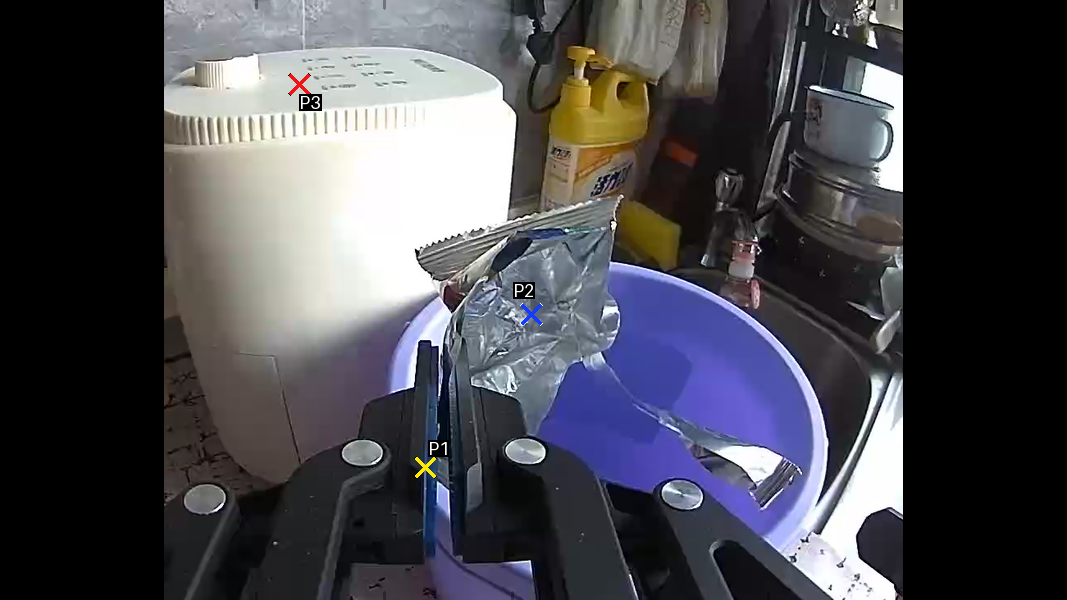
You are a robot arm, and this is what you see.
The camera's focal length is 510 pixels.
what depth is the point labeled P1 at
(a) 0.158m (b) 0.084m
(b) 0.084m
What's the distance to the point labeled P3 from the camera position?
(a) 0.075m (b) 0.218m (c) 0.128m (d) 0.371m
(b) 0.218m
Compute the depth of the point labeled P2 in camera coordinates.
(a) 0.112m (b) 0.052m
(a) 0.112m
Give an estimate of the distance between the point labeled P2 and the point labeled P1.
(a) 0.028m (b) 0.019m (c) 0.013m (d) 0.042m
(d) 0.042m
